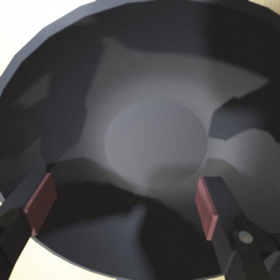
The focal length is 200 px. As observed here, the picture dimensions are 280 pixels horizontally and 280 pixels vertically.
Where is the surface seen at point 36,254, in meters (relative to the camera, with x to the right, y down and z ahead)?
(-0.108, 0.119, 0.206)

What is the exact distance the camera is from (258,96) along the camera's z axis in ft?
0.31

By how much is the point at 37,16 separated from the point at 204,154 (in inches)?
4.96

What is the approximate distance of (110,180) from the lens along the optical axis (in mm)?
147

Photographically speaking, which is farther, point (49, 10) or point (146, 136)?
point (146, 136)

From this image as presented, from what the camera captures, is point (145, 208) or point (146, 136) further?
point (145, 208)

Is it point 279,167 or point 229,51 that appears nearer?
point 229,51

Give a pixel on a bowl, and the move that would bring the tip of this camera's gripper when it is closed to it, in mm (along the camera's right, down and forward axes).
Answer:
[145, 129], offset (11, -32, 17)

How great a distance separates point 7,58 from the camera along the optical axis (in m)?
0.11

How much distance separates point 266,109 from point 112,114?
0.272 ft

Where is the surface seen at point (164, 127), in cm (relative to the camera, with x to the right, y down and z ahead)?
(1.5, -0.8, 12.6)

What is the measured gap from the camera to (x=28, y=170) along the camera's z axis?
110mm

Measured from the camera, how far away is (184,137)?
12.9cm

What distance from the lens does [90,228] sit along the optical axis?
0.14 meters

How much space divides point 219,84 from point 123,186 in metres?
0.10

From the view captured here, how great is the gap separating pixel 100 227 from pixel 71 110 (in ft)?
0.28

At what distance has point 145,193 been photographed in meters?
0.15

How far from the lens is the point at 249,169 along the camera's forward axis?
0.405ft
